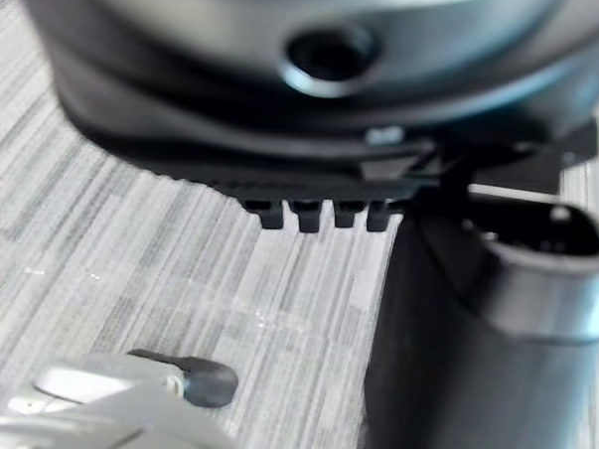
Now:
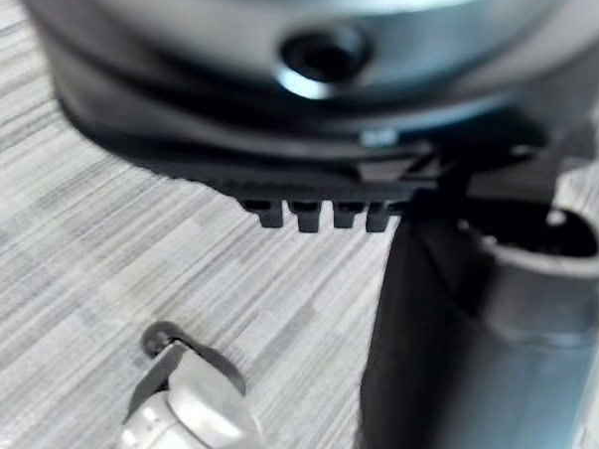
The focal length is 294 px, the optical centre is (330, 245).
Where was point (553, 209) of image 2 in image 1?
on the gripper
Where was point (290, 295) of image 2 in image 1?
[380, 264]
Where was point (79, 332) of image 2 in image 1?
[246, 358]
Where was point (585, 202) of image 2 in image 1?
hidden
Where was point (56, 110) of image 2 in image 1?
[128, 194]
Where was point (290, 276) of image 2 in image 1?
[372, 249]
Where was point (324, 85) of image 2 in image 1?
moved
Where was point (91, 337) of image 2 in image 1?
[257, 358]
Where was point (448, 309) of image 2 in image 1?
on the gripper
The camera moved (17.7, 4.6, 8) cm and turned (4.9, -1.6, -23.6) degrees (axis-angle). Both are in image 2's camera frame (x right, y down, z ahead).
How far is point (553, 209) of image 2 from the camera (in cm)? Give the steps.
In image 1: it moves with the camera, so can't triangulate
Estimated depth ≈ 5.6 cm
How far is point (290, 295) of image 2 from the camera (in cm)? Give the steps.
In image 1: (380, 264)
Lens distortion: small
With the camera's turn undone = (380, 264) rotated by (-4.9, 1.6, 23.6) degrees = (372, 309)
Disparity in x = 372 − 290 = 82 px
Pixels from centre = 372 − 330 = 42 px
Depth = (focal length × move right − pixels from centre × move ahead) / disparity = (294 × 17.7 − 42 × 8) / 82 = (5203.8 − 336) / 82 = 4867.8 / 82 = 59.4 cm
